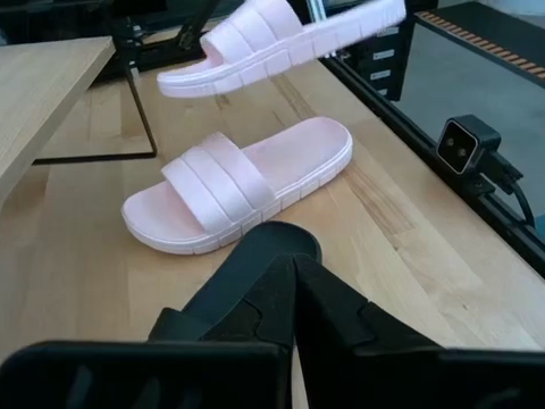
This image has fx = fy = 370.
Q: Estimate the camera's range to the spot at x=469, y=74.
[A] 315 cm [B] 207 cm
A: B
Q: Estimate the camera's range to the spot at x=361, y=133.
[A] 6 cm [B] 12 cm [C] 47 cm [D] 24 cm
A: C
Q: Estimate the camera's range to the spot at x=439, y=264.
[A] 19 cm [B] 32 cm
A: B
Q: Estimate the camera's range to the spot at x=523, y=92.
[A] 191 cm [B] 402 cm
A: A
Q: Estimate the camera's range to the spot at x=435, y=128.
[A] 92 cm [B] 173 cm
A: B
